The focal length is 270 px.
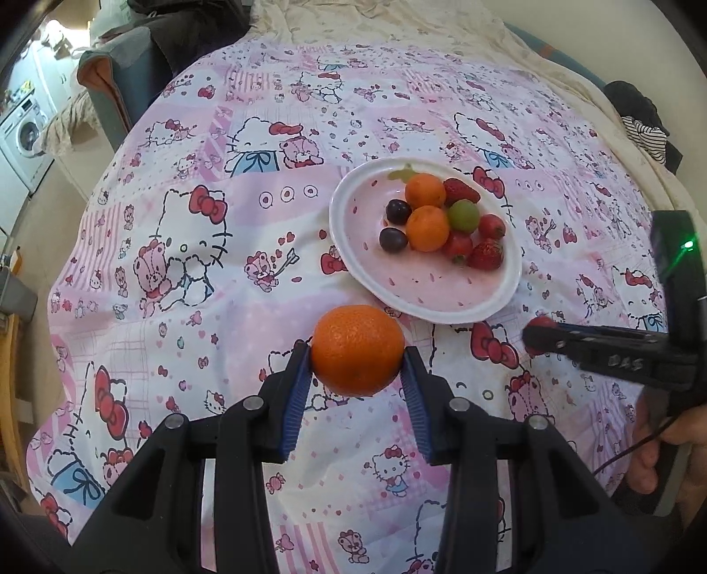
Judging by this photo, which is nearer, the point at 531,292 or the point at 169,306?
the point at 169,306

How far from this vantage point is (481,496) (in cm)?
4.2

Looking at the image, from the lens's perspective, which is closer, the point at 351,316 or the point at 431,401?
the point at 431,401

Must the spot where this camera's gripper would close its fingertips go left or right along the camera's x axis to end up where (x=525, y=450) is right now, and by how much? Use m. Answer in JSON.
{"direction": "right", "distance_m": 0.050}

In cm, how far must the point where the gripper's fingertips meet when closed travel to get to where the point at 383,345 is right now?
2.5

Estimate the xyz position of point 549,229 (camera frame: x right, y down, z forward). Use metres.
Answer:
(0.254, -0.070, 0.286)

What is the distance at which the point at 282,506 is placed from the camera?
0.136m

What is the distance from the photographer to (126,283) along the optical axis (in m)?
0.187

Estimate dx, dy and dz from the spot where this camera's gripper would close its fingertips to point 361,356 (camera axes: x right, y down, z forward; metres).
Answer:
(0.003, -0.005, -0.024)

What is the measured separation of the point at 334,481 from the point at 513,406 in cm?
15.4

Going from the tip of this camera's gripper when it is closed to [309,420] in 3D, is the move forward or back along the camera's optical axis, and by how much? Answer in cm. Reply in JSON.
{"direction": "forward", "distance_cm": 4.0}

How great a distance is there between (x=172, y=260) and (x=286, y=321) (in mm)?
123

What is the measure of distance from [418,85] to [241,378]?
541 millimetres

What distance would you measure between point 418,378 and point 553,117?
782 mm

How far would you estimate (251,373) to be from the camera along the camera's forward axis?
174 mm

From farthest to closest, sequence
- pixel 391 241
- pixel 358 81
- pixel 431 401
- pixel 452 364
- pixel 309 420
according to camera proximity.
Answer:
1. pixel 358 81
2. pixel 391 241
3. pixel 452 364
4. pixel 309 420
5. pixel 431 401

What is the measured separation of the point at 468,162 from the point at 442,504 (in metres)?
0.358

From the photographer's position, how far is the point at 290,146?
0.273m

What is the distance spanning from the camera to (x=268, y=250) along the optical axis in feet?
0.774

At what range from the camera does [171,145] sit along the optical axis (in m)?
0.241

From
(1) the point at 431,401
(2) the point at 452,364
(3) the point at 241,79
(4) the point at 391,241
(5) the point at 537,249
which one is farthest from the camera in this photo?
(3) the point at 241,79

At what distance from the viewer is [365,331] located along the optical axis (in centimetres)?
11.0

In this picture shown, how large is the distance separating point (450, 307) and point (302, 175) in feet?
0.632

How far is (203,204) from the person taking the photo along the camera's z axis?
22.1 centimetres

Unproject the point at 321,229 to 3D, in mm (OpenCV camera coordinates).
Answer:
(-31, -49, 245)

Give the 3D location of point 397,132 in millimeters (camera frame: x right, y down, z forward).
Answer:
(57, -205, 327)

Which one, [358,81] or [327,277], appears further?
[358,81]
